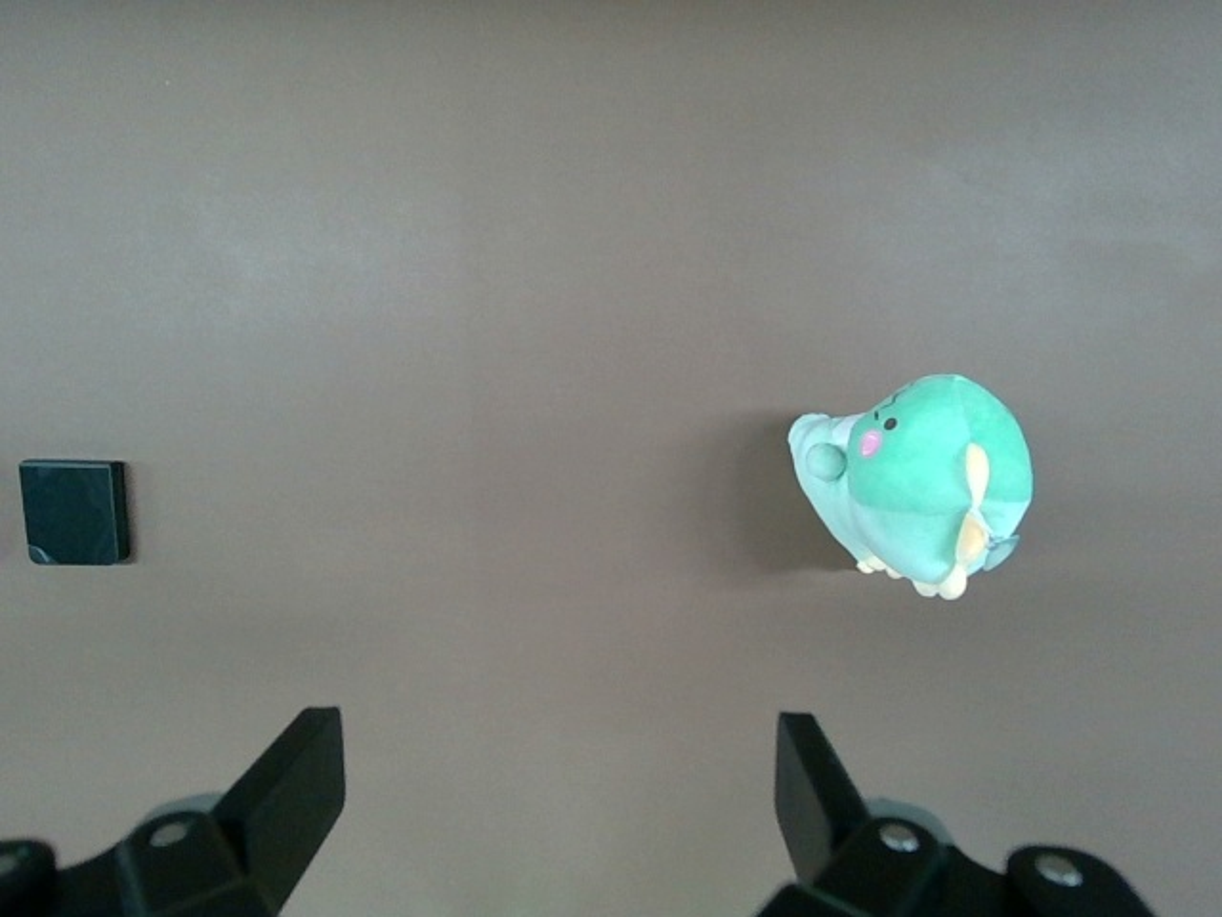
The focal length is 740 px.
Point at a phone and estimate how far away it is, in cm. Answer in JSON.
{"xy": [75, 512], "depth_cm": 58.3}
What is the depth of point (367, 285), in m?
0.573
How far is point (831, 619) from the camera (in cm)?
61.2
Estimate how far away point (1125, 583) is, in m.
0.606
